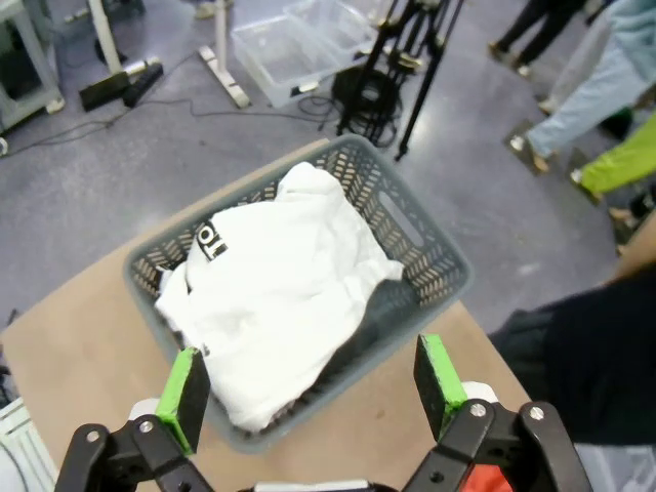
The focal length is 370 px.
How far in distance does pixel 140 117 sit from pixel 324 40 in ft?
3.287

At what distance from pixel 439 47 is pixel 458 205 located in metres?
0.788

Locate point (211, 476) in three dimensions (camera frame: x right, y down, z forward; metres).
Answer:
(-0.139, 0.263, 0.379)

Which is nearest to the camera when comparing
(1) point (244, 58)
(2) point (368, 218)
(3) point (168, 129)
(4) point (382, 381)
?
(4) point (382, 381)

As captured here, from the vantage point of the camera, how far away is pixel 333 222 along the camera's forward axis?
0.457 m

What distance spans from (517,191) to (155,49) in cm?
213.1

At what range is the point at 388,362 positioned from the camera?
18.19 inches

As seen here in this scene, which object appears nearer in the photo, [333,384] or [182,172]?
[333,384]

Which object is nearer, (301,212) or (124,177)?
(301,212)

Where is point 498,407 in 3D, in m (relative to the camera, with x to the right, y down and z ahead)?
(0.050, 0.044, 0.095)

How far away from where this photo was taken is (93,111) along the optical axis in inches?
59.89

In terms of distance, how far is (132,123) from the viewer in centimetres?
152.7

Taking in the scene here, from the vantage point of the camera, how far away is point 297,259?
0.379 m

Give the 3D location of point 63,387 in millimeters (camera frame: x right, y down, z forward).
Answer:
(-344, 172, 378)

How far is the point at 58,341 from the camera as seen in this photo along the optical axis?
1.304ft

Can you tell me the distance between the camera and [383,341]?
0.411 meters

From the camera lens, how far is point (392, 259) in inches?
19.82

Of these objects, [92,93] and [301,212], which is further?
[92,93]

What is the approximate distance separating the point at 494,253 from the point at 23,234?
212.5 centimetres

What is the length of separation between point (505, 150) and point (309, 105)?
1.093m

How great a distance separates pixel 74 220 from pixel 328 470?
4.783 ft

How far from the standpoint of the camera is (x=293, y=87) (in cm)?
161.6

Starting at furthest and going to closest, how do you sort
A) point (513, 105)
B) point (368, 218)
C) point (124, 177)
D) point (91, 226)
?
1. point (513, 105)
2. point (124, 177)
3. point (91, 226)
4. point (368, 218)
